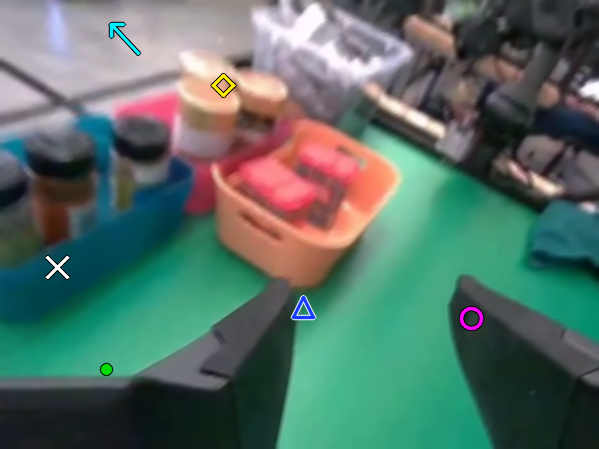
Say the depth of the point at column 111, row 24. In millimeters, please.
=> Looks like 3026 millimetres.
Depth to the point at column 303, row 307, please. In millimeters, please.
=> It's roughly 387 millimetres from the lens.
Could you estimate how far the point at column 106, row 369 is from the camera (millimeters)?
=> Roughly 294 millimetres from the viewpoint.
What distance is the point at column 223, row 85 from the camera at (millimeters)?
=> Approximately 440 millimetres.
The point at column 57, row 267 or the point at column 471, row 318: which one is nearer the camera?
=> It's the point at column 471, row 318.
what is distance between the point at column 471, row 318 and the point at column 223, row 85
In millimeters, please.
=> About 409 millimetres.
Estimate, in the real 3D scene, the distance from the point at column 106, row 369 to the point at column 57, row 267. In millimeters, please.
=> My estimate is 79 millimetres.
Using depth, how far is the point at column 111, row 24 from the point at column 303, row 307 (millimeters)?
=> Roughly 3331 millimetres.
